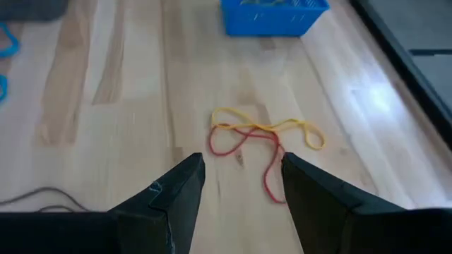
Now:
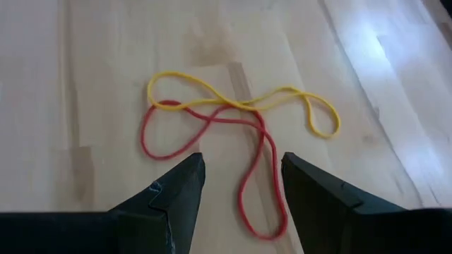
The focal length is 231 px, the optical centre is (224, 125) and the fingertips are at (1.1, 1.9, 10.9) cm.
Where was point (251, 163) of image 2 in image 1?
[271, 160]
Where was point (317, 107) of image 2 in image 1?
[311, 131]
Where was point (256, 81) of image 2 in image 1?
[273, 115]
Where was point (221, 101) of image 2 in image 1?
[253, 125]
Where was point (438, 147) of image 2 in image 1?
[390, 159]
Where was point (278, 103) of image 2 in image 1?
[287, 127]
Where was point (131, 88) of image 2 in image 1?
[202, 115]
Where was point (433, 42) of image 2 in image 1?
[388, 95]
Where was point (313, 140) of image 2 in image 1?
[308, 151]
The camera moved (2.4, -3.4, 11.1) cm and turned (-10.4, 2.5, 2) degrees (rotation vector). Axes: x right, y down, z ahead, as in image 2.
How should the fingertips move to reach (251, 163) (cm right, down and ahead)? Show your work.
In image 1: (271, 160)
Lens distortion: small
With the camera's turn undone = (271, 160) rotated by (10.4, -2.5, -2) degrees = (261, 116)
Shift in y = 116 - 163 = -47 px
Pixels from centre = 116 - 125 = -9 px
Depth = (focal length * move down - pixels from centre * move ahead) / shift = (231 * (-3.4) - (-9) * 11.1) / (-47) = (-785.4 - (-99.9)) / (-47) = -685.5 / (-47) = 14.6 cm
Right of the camera = (x - centre x) * depth / focal length = (251 - 224) * 14.6 / 231 = 1.7 cm
Down from the camera = (y - centre y) * depth / focal length = (163 - 125) * 14.6 / 231 = 2.4 cm
Offset = (right, down, depth) - fingertips = (1.7, 2.4, 14.6) - (1.1, 1.9, 10.9) = (0.6, 0.5, 3.7) cm
Between the fingers? no
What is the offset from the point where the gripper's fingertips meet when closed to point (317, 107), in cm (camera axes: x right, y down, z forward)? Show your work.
In image 1: (311, 131)
Lens distortion: small
With the camera's turn undone = (311, 131) rotated by (10.4, -2.5, -2) degrees = (300, 86)
Shift in y = 86 - 107 = -21 px
Pixels from centre = 86 - 125 = -39 px
Depth = (focal length * move down - pixels from centre * move ahead) / shift = (231 * (-3.4) - (-39) * 11.1) / (-21) = (-785.4 - (-432.9)) / (-21) = -352.5 / (-21) = 16.8 cm
Right of the camera = (x - centre x) * depth / focal length = (317 - 224) * 16.8 / 231 = 6.8 cm
Down from the camera = (y - centre y) * depth / focal length = (107 - 125) * 16.8 / 231 = -1.3 cm
Offset = (right, down, depth) - fingertips = (6.8, -1.3, 16.8) - (1.1, 1.9, 10.9) = (5.7, -3.2, 5.9) cm
Between the fingers? no
